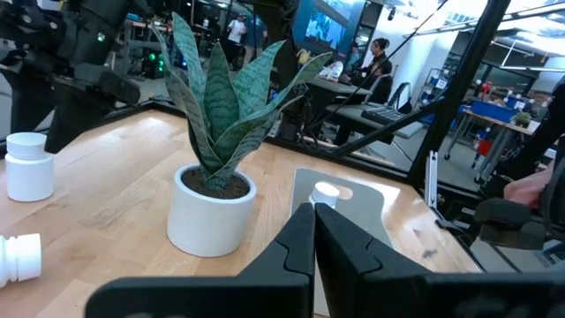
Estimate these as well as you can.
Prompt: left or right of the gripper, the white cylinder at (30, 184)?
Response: left

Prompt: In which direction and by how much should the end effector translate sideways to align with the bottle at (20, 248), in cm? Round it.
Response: left 22

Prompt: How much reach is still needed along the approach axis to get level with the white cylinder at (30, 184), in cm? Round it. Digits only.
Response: 19

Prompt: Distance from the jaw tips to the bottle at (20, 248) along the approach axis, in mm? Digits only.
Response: 91

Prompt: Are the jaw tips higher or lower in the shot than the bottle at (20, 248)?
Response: higher

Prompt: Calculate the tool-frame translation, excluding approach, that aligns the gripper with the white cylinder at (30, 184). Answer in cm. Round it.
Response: left 29, down 7

